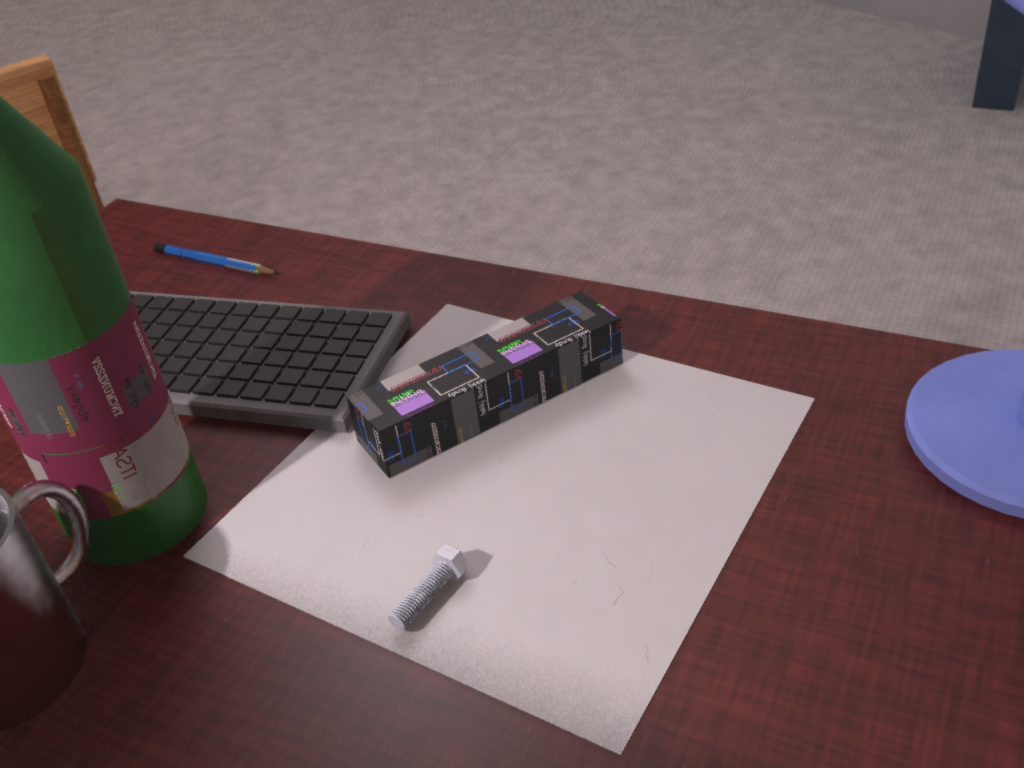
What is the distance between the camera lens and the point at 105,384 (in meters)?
0.561

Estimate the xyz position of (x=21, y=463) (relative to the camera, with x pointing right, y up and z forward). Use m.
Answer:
(-0.341, -0.055, 0.717)

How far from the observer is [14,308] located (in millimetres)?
516

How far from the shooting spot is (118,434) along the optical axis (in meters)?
0.580

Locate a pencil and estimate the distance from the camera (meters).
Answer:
[212, 259], 0.902 meters

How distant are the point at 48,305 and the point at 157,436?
0.111 meters

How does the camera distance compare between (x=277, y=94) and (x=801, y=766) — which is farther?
(x=277, y=94)

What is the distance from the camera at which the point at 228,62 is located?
404.0 cm

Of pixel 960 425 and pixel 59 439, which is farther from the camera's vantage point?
pixel 960 425

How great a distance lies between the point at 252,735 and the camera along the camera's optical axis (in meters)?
0.527

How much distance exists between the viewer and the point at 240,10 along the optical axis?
14.900ft

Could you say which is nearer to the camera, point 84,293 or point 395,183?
point 84,293

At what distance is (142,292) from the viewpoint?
85.3 cm

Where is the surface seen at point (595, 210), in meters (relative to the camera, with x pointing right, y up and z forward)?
(0.229, 0.476, 2.837)

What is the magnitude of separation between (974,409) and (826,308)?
1.793m

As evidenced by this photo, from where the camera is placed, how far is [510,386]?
686 millimetres

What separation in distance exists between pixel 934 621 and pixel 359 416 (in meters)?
0.358

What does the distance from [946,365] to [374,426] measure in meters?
0.376

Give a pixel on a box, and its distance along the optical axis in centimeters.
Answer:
[484,382], 67.1 centimeters
